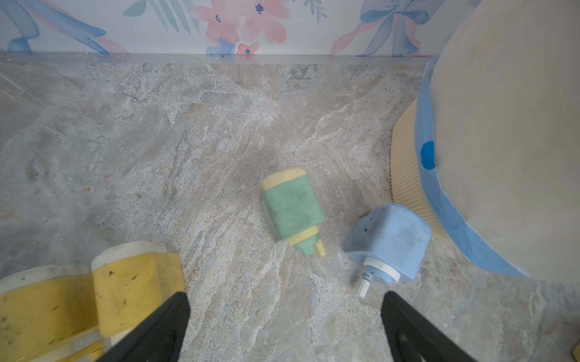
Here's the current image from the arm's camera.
Question: Can you estimate how wide the green sharpener at (292, 210) actually is, in inches? Just the number.
Answer: 2.0

Question: What distance separates the green sharpener at (292, 210) from the camera, in inches? Just the number.
Answer: 8.0

Question: Estimate the distance from the camera to the blue sharpener at (388, 242). Answer in inches. Just the number.
Answer: 8.0

